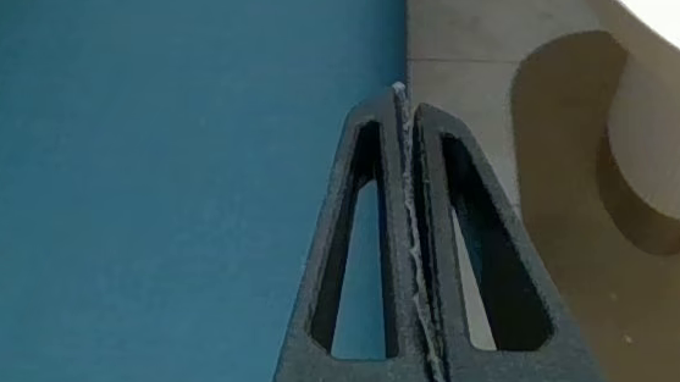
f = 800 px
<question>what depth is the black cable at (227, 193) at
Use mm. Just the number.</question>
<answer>black cable not visible</answer>
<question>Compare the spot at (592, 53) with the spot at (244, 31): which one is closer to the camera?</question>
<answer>spot at (244, 31)</answer>
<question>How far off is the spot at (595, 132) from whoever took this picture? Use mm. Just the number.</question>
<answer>1377</answer>
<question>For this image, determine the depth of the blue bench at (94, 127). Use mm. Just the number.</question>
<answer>767</answer>
